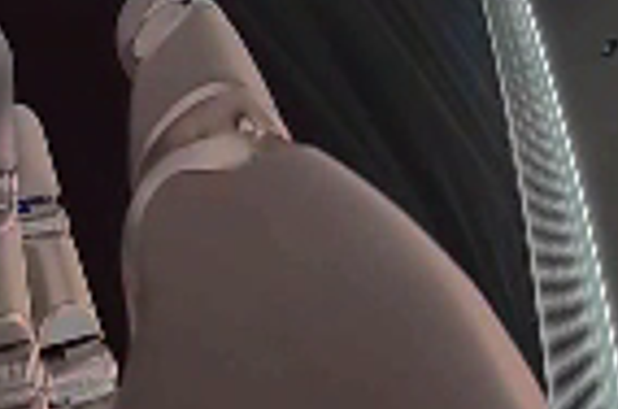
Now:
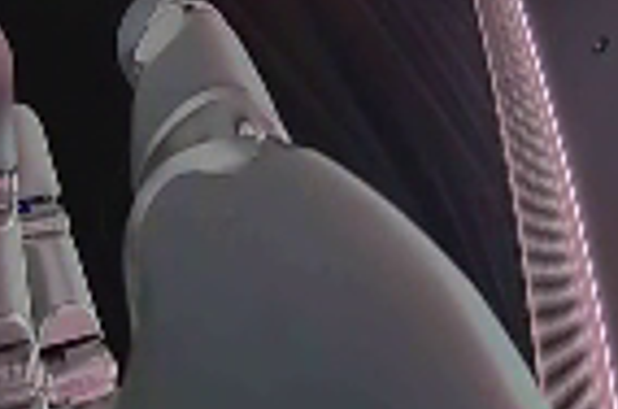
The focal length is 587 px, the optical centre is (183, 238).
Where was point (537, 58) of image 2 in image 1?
[546, 60]
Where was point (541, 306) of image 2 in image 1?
[550, 309]
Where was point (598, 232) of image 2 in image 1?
[607, 235]
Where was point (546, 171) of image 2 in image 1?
[554, 174]
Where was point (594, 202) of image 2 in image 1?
[602, 204]
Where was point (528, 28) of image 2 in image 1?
[537, 30]
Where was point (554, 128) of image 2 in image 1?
[563, 130]
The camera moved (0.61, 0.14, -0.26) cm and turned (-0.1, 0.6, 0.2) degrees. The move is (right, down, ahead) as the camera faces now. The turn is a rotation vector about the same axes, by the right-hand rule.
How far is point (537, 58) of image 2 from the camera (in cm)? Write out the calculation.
In image 1: (546, 60)
Lens distortion: too large to triangulate
Estimated depth ≈ 203.8 cm
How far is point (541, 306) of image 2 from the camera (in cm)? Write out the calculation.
In image 1: (550, 309)
Lens distortion: too large to triangulate
Estimated depth ≈ 153.4 cm
